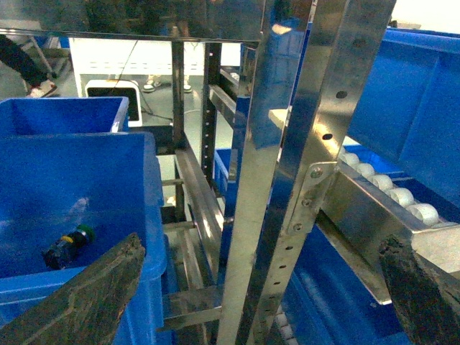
Q1. To grasp the green button, what opening width is needed?
A1. 4 centimetres.

Q2. Which object lies further away from the lens, the steel shelf post or the green button?
A2. The green button.

